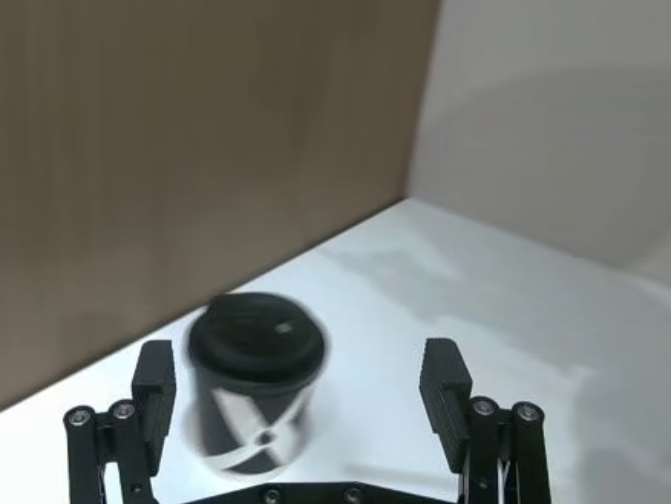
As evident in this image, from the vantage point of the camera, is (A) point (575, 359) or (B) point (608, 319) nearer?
(A) point (575, 359)

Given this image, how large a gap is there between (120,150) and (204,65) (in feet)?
0.33

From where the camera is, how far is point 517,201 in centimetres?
81.4

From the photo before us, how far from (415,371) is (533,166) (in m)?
0.38

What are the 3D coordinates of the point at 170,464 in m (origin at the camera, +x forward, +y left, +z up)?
(0.407, 0.113, -0.146)

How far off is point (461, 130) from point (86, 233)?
543 millimetres

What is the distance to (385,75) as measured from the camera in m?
0.72

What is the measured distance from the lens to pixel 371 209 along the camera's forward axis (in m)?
0.83

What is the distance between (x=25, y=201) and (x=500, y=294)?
490mm

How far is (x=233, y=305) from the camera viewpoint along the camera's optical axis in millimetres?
384

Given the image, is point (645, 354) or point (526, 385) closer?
point (526, 385)

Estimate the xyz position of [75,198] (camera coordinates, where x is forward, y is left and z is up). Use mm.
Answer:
(414, 185, 38)

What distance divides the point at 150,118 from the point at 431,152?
1.620 ft

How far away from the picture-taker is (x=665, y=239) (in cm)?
73.0

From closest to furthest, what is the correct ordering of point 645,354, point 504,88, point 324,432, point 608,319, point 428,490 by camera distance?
1. point 428,490
2. point 324,432
3. point 645,354
4. point 608,319
5. point 504,88

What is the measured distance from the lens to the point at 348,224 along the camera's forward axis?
0.79 meters

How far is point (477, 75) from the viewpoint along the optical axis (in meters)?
0.78

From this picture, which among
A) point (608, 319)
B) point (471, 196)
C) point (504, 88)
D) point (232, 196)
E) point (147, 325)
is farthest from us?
point (471, 196)

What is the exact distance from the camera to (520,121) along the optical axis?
77.3 cm

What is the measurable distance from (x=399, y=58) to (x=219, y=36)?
313mm

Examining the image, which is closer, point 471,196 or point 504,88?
point 504,88

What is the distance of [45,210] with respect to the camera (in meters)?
0.40

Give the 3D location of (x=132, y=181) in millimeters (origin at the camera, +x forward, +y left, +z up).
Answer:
(454, 157, 55)
